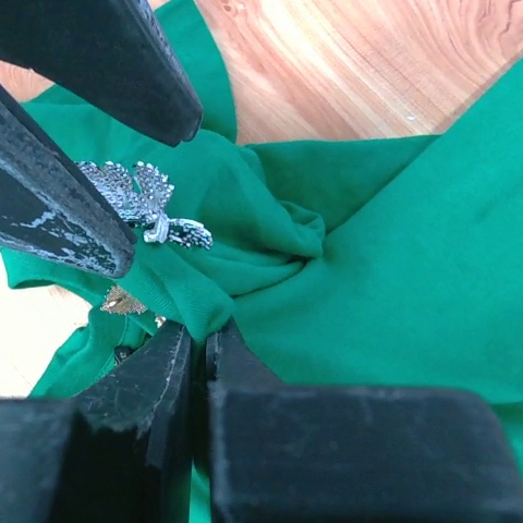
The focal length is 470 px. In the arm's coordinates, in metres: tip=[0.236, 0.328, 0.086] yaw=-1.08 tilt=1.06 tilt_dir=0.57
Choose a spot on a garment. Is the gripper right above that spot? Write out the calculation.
Garment: pixel (463, 258)
Where the gripper would land: (233, 323)
Offset right in the image ≈ 0.098 m
Offset up in the image ≈ 0.025 m
Image right, in the arm's axes = (cos(yaw), sin(yaw)) = (cos(-1.08), sin(-1.08)) = (0.471, -0.882)
Image up, in the arm's axes = (-sin(yaw), cos(yaw)) = (0.882, 0.471)
Move = offset right × image right + offset up × image up = 0.098 × (0.471, -0.882) + 0.025 × (0.882, 0.471) = (0.068, -0.075) m
New position = tip + move = (0.236, 0.328) + (0.068, -0.075) = (0.304, 0.253) m
Distance to move = √(0.068² + (-0.075)²) = 0.101 m
Lined up (within 0.02 m)? 0.101 ≥ 0.02, so no
